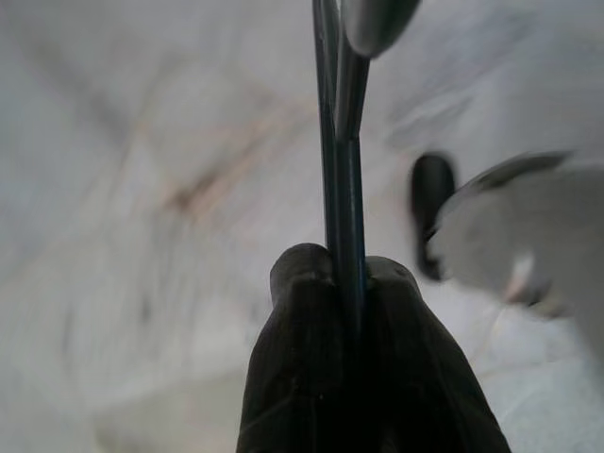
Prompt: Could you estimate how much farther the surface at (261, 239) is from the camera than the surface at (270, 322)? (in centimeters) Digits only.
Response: 55.9

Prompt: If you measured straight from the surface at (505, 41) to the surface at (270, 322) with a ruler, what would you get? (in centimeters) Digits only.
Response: 62.1

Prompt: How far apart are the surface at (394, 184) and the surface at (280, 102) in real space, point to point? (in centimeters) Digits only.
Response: 21.8

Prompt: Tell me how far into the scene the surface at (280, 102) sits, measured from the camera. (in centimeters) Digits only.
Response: 59.7

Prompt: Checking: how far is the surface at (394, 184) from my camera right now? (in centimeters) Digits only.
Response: 58.7

